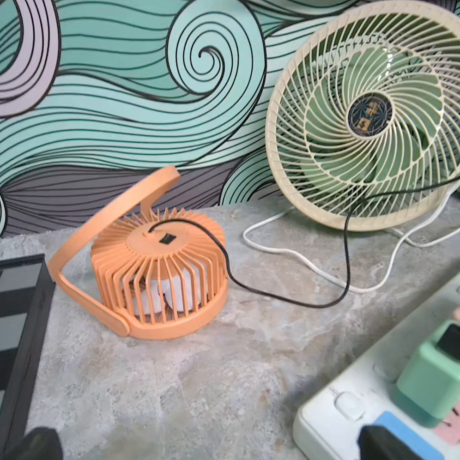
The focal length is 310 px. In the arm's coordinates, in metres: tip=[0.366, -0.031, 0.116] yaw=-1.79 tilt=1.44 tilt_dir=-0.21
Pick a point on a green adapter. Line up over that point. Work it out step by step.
Green adapter: pixel (440, 372)
Going straight down, the gripper lands: below the image
Error right in the image: about 0.116 m
Error up in the image: about 0.051 m
Image right, in the arm's axes = (cos(yaw), sin(yaw)) = (cos(-1.79), sin(-1.79)) = (-0.217, -0.976)
Image up, in the arm's axes = (-sin(yaw), cos(yaw)) = (0.976, -0.217)
Move = error right * image right + error up * image up = 0.116 * (-0.217, -0.976) + 0.051 * (0.976, -0.217) = (0.025, -0.124) m
Goal = tip + move = (0.366, -0.031) + (0.025, -0.124) = (0.391, -0.155) m
Length of the move = sqrt(0.025^2 + (-0.124)^2) = 0.126 m
Already lined up (within 0.02 m)? 0.126 >= 0.02, so no
